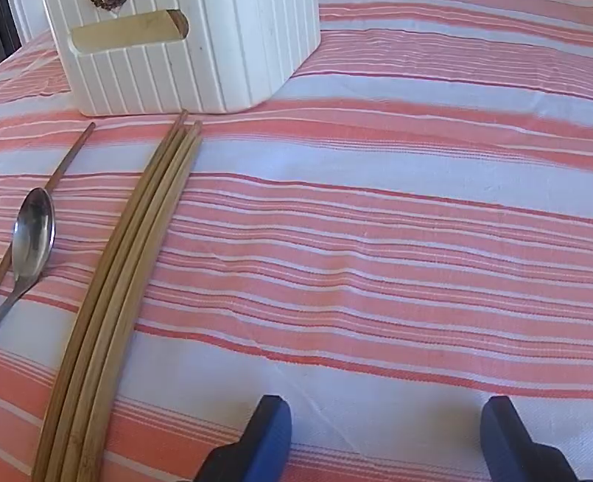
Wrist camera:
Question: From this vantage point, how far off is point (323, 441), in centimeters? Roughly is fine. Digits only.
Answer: 12

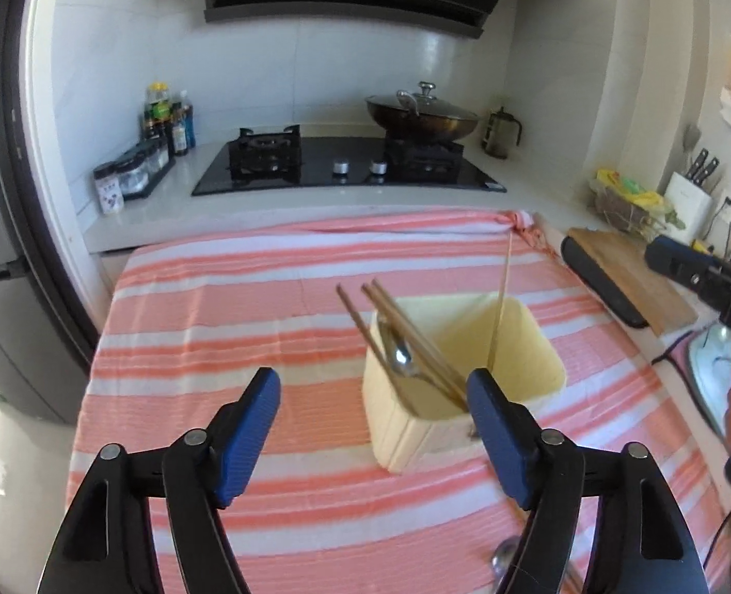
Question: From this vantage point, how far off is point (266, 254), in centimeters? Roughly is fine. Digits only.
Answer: 52

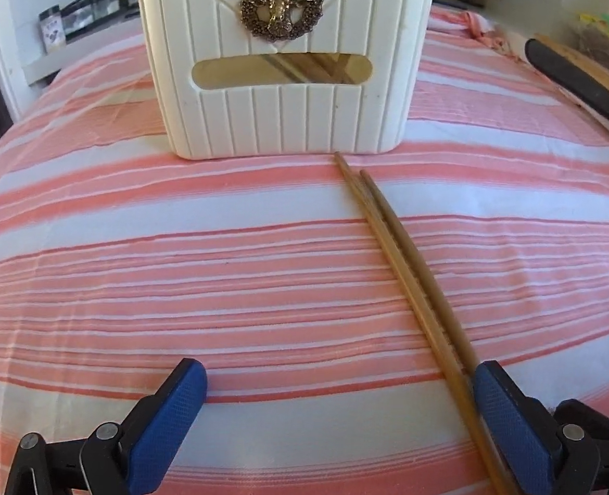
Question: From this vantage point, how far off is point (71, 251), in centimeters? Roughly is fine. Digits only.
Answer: 15

